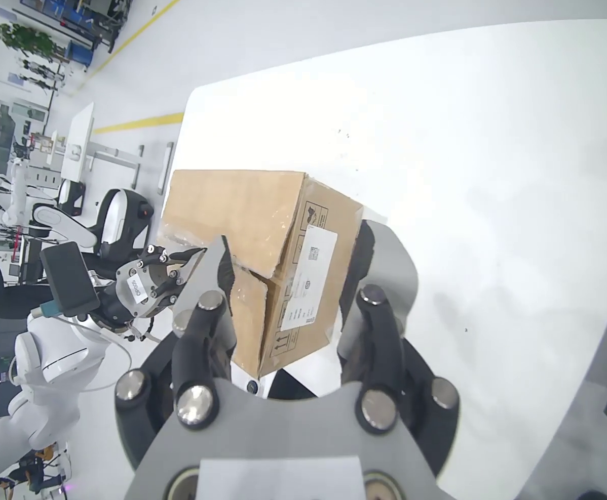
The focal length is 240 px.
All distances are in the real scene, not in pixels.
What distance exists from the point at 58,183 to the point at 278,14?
4324 mm

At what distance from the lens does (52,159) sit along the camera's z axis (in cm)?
320.2

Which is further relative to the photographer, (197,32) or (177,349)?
(197,32)

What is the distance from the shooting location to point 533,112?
260 millimetres

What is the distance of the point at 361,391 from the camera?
0.063 metres

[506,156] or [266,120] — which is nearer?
[506,156]

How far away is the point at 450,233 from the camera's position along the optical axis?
1.020 ft

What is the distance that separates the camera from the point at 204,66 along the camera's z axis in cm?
184.3

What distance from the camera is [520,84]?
0.875ft

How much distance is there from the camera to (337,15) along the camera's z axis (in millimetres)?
1144

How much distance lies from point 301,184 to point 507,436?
1.186ft

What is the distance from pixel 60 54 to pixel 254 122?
6947mm

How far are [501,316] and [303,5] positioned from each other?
1793 millimetres

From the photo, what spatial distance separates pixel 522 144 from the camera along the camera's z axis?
268 millimetres

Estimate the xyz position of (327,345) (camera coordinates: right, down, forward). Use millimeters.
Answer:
(35, 156, 396)

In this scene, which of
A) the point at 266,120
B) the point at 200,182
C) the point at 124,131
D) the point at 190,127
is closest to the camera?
the point at 200,182

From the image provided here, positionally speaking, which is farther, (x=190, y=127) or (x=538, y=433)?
(x=190, y=127)

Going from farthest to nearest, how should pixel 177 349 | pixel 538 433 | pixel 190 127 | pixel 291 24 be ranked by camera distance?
1. pixel 291 24
2. pixel 190 127
3. pixel 538 433
4. pixel 177 349

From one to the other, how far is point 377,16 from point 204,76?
142.3 centimetres

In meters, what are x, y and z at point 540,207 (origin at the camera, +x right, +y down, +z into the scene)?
(0.259, -0.045, 0.258)

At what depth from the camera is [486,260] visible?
0.942ft

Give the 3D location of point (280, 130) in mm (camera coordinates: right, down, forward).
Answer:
(-51, -249, 499)

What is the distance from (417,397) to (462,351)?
28.5 centimetres
